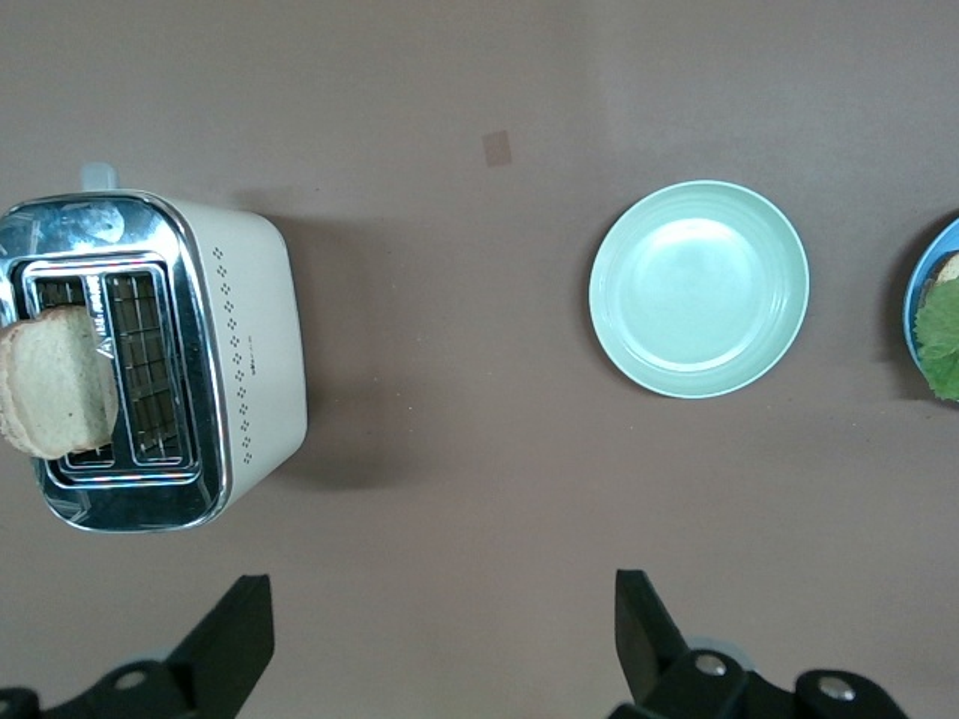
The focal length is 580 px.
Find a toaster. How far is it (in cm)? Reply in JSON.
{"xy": [182, 283], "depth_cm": 39.5}
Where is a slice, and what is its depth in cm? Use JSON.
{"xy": [57, 385], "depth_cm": 39.6}
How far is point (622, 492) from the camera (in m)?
0.593
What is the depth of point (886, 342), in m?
0.550
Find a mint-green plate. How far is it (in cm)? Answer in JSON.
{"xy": [700, 273], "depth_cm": 54.6}
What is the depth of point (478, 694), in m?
0.647
